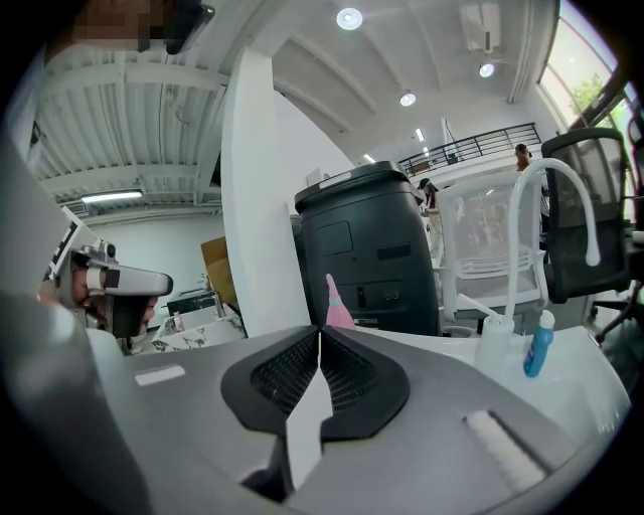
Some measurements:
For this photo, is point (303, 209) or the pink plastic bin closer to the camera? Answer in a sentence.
I can't tell, because I don't see any pink plastic bin.
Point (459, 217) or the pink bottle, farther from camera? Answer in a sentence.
My answer is point (459, 217).
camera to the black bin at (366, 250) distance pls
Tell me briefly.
Roughly 21.8 inches from the viewpoint.
